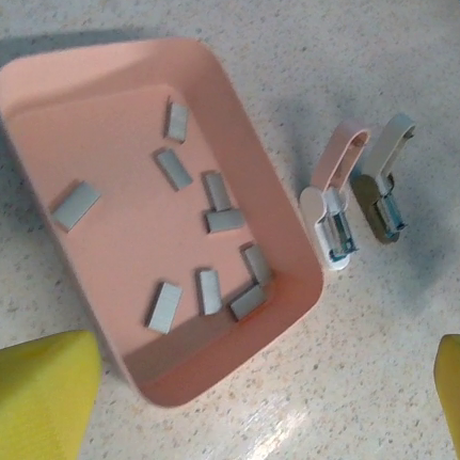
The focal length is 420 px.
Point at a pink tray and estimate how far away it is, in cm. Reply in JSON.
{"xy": [83, 110], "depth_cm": 24.5}
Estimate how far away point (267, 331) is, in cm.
23.6
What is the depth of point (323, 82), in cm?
38.3
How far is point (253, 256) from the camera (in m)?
0.278
